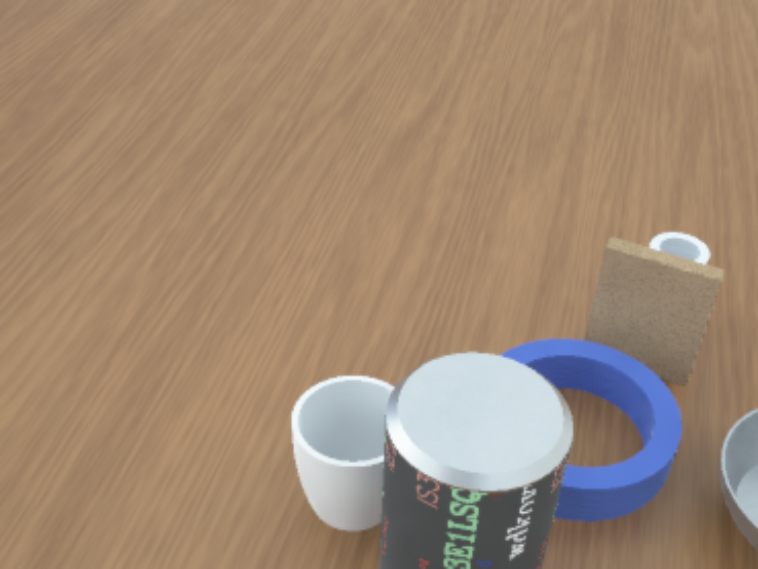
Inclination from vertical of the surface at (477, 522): 0°
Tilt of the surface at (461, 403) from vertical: 90°
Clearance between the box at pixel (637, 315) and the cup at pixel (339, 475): 0.14 m
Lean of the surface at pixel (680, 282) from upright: 1°
